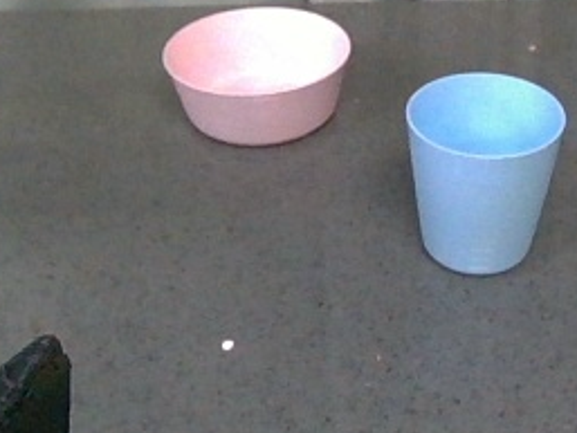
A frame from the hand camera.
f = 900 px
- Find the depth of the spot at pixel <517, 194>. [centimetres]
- 41.7 cm
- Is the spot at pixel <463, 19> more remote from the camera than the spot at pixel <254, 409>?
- yes
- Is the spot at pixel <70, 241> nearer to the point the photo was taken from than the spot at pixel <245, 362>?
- no
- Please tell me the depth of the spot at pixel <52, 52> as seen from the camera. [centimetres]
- 68.9 cm
